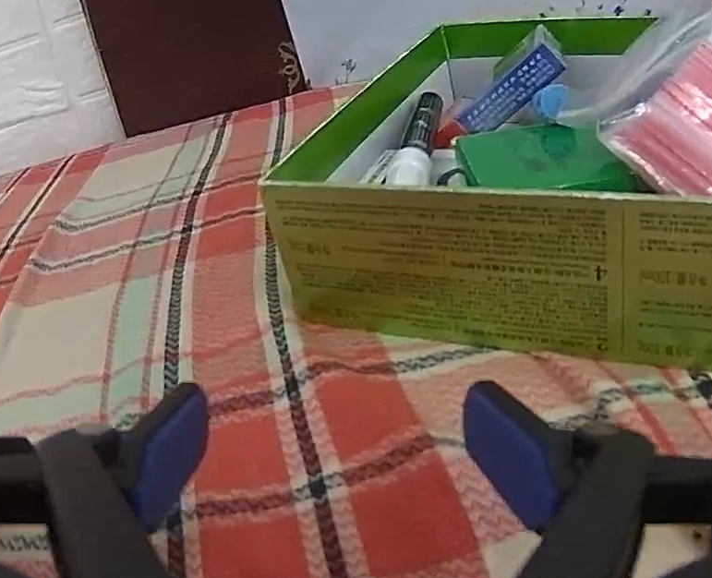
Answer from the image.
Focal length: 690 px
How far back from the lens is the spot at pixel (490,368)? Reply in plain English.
The spot at pixel (490,368) lies at roughly 24.3 cm from the camera.

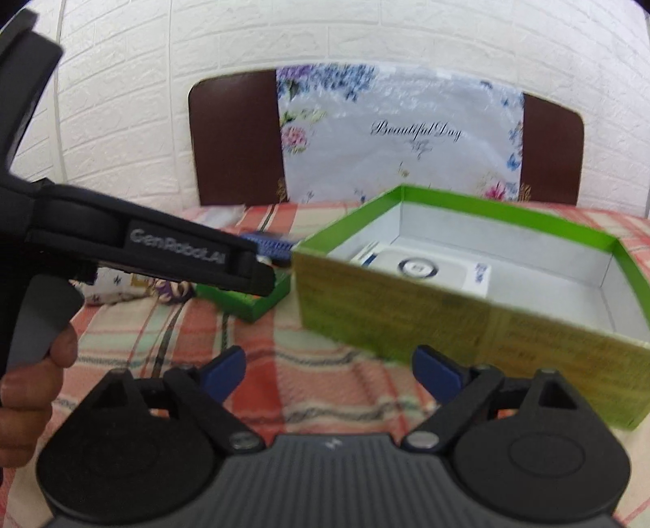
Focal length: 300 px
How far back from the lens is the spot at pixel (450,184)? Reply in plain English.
The spot at pixel (450,184) lies at roughly 52.3 cm from the camera.

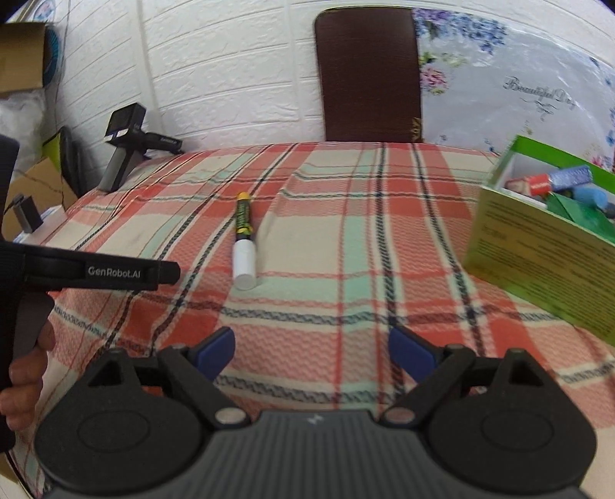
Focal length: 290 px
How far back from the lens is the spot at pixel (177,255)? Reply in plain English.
The spot at pixel (177,255) lies at roughly 24.0 cm from the camera.

